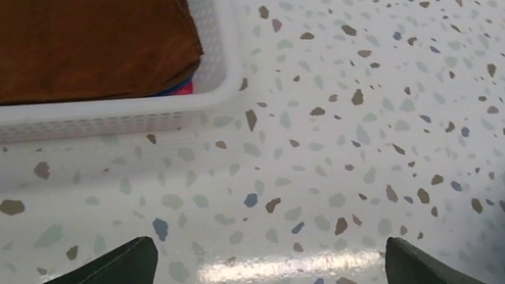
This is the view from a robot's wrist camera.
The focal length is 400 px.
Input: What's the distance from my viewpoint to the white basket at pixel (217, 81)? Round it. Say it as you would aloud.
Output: Thirty-three centimetres
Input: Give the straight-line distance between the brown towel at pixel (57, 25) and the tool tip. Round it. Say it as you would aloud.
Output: Thirty-three centimetres
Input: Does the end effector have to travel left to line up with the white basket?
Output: Yes
